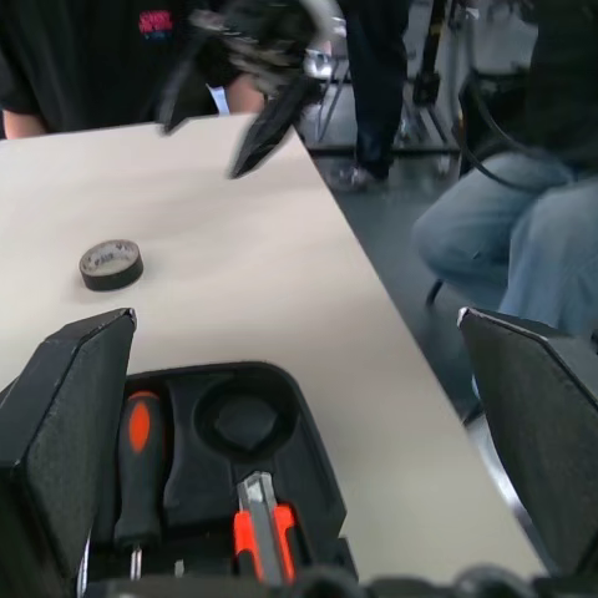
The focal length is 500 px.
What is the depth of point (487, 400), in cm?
9.4
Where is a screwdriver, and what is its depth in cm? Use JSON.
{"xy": [141, 441], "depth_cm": 25.8}
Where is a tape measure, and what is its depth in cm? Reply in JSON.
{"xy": [111, 264], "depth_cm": 40.4}
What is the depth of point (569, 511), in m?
0.07
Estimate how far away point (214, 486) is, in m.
0.24
